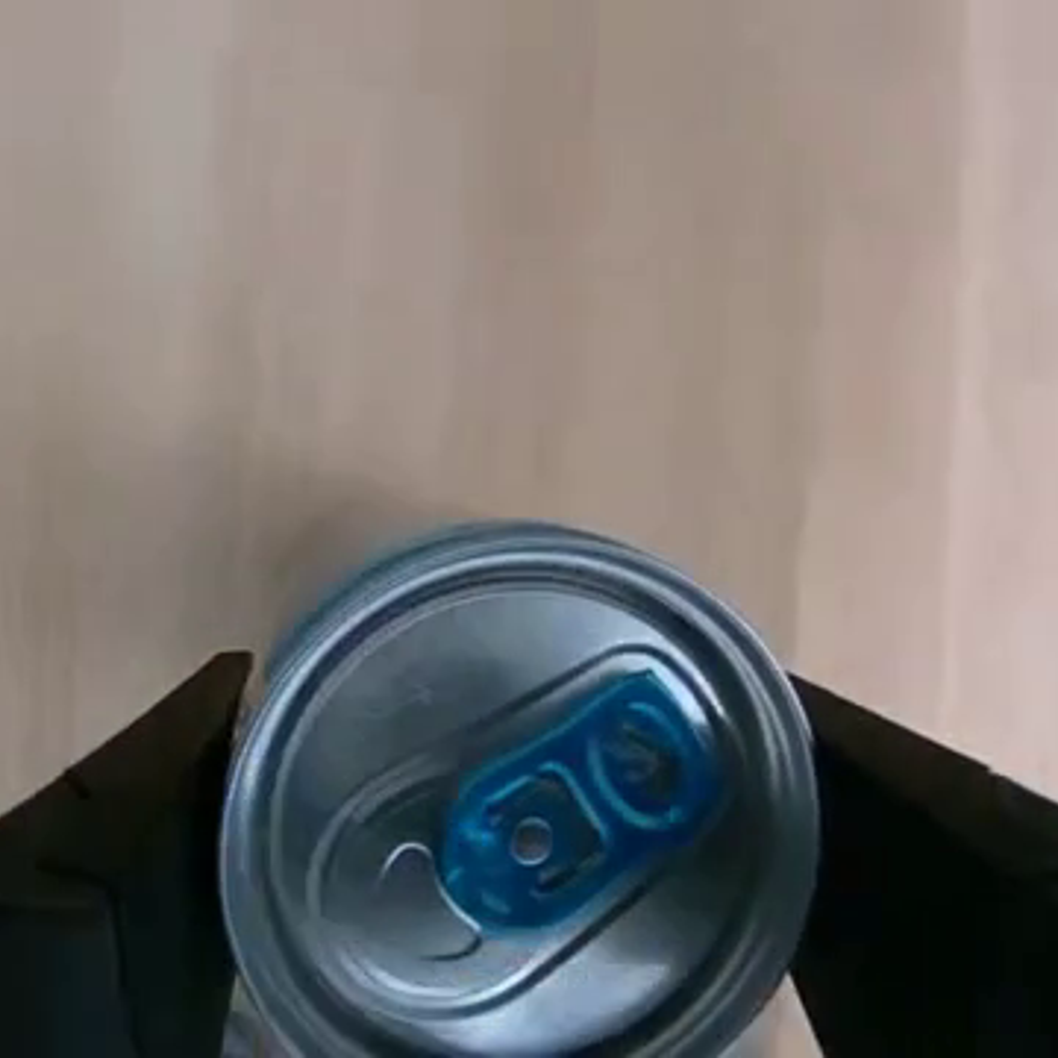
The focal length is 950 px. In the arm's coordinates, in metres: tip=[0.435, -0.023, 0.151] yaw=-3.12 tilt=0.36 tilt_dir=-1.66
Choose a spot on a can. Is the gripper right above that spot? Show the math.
Can: pixel (518, 812)
Where the gripper would land: (521, 691)
Gap right in the image ≈ -0.003 m
Gap up in the image ≈ -0.007 m
Image right, in the arm's axes = (cos(yaw), sin(yaw)) = (cos(-3.12), sin(-3.12)) = (-1.000, -0.022)
Image up, in the arm's axes = (-sin(yaw), cos(yaw)) = (0.022, -1.000)
Move = gap right × image right + gap up × image up = -0.003 × (-1.000, -0.022) + (-0.007) × (0.022, -1.000) = (0.003, 0.007) m
Target = tip + move = (0.435, -0.023) + (0.003, 0.007) = (0.438, -0.016) m
Length of the move = √(0.003² + 0.007²) = 0.008 m
Lined up (within 0.02 m)? 0.008 < 0.02, so yes
